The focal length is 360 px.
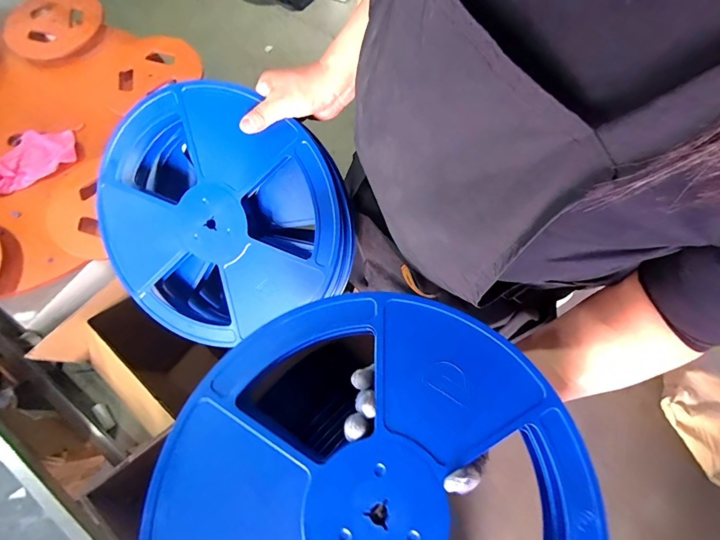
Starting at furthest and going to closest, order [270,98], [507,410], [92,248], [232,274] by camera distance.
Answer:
[92,248] > [232,274] > [270,98] > [507,410]

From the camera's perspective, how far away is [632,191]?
15.5 centimetres

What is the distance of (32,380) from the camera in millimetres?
1101

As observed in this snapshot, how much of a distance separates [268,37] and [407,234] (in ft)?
5.55

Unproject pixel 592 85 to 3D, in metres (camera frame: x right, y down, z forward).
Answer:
(0.115, -0.091, 0.178)

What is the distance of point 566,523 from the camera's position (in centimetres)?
26.3

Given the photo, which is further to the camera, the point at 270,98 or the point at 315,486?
the point at 270,98

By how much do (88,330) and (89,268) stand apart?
7.15 inches

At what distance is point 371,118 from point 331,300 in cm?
15.3

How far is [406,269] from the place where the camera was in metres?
0.44

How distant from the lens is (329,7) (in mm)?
1664

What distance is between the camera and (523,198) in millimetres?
208

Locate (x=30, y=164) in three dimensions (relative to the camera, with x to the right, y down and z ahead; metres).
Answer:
(-0.808, -0.259, 0.890)

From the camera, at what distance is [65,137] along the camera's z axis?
2.996 ft

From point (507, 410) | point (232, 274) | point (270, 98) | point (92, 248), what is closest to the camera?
point (507, 410)

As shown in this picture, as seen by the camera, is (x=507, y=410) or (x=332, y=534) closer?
(x=332, y=534)

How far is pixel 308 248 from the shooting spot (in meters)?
0.45

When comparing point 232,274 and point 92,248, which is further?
point 92,248

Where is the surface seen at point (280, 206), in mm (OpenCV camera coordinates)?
(-101, -80, 458)

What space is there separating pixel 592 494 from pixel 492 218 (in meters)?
0.22

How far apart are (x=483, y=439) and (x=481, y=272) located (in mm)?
132

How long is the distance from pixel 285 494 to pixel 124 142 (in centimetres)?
44.3

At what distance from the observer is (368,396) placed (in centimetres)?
28.9
